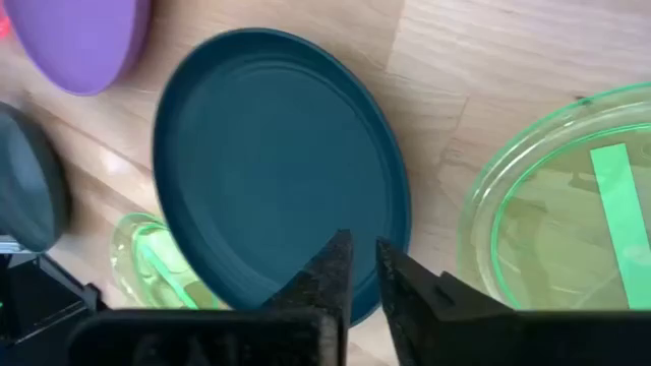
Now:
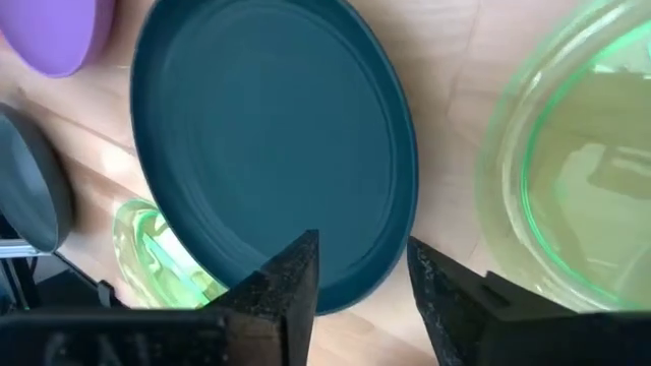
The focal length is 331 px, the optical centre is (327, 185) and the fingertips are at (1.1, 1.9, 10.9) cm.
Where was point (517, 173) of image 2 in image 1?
[489, 233]
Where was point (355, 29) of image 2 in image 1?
[361, 98]
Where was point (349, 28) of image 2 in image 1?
[356, 97]
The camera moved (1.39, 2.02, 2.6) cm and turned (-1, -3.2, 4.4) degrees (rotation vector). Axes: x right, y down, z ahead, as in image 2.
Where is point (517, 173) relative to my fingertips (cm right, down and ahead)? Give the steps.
In image 1: (489, 233)
Lens distortion: small
With the camera's turn undone = (489, 233) rotated by (1, 3.2, -4.4) degrees = (515, 215)
Shift in y = 215 − 173 = 42 px
Pixels from centre = 215 − 185 = 30 px
Depth = (focal length × move down − pixels from centre × move ahead) / shift = (331 × 2.02 − 30 × 2.6) / 42 = (668.62 − 78) / 42 = 590.62 / 42 = 14.1 cm
Right of the camera = (x − centre x) × depth / focal length = (517 − 327) × 14.1 / 331 = 8.1 cm
Down from the camera = (y − centre y) × depth / focal length = (173 − 185) × 14.1 / 331 = -0.5 cm
From the fingertips = (right, down, depth) − fingertips = (8.1, -0.5, 14.1) − (1.1, 1.9, 10.9) = (7.0, -2.4, 3.2) cm
Would closing now pinch that exact spot? no
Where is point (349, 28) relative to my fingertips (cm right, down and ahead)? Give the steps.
In image 1: (356, 97)
Lens distortion: small
With the camera's turn undone = (356, 97) rotated by (1, 3.2, -4.4) degrees = (368, 88)
Shift in y = 88 − 28 = 60 px
Pixels from centre = 88 − 185 = -97 px
Depth = (focal length × move down − pixels from centre × move ahead) / shift = (331 × 2.02 − (-97) × 2.6) / 60 = (668.62 − (-252.2)) / 60 = 920.82 / 60 = 15.3 cm
Right of the camera = (x − centre x) × depth / focal length = (349 − 327) × 15.3 / 331 = 1.0 cm
Down from the camera = (y − centre y) × depth / focal length = (28 − 185) × 15.3 / 331 = -7.3 cm
From the fingertips = (right, down, depth) − fingertips = (1.0, -7.3, 15.3) − (1.1, 1.9, 10.9) = (-0.1, -9.2, 4.4) cm
Would closing now pinch that exact spot? no
